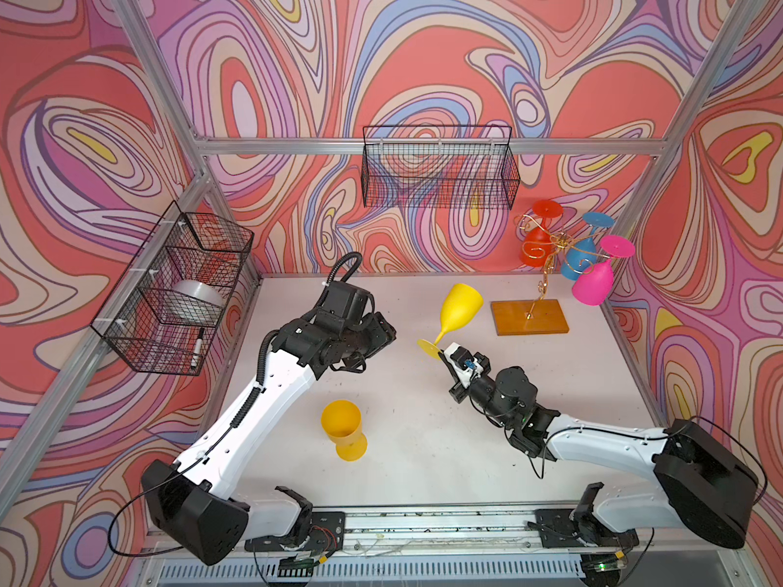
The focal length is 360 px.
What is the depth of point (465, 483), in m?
0.825
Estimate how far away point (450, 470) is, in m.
0.839
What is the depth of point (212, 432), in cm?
42.6
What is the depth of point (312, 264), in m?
1.242
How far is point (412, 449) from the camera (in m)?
0.864
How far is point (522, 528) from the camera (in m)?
0.762
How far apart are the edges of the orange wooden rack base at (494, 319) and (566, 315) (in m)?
0.226
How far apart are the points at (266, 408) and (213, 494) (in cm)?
10.2
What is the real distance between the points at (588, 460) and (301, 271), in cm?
103.8
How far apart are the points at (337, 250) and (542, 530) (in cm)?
95.5
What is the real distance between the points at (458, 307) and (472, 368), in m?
0.219
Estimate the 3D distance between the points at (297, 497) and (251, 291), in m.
0.796
